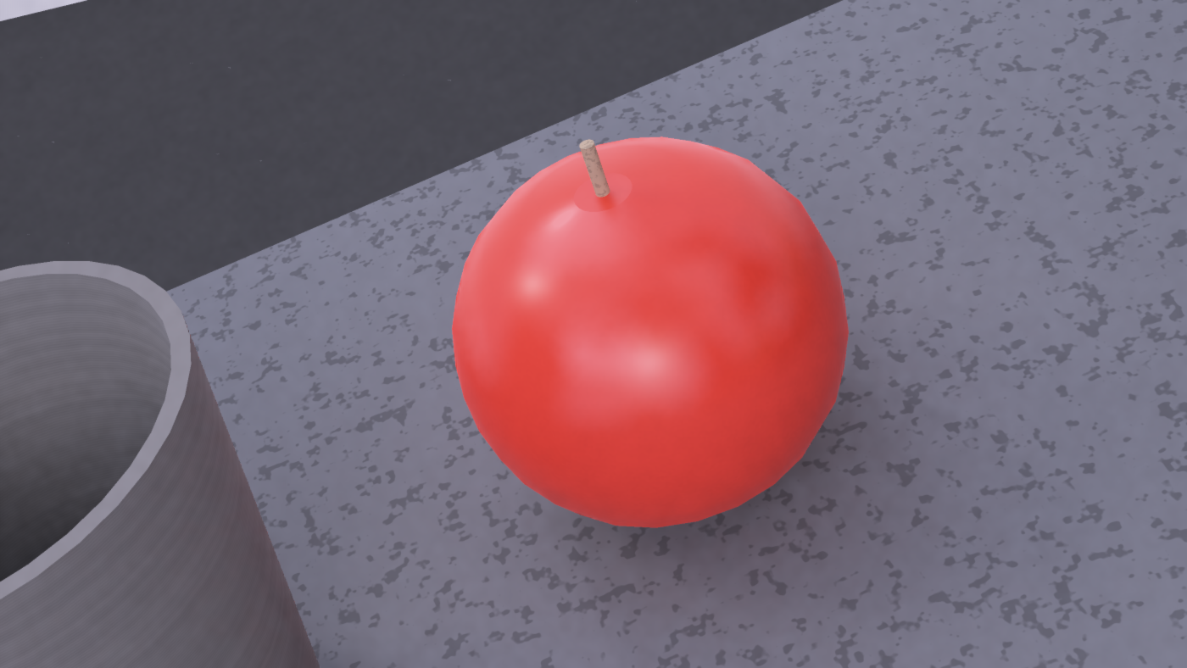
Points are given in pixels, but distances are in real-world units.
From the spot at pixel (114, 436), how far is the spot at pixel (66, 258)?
approx. 78.8 inches
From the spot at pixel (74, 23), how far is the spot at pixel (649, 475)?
approx. 102.6 inches
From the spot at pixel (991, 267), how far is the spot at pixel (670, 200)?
approx. 3.6 inches
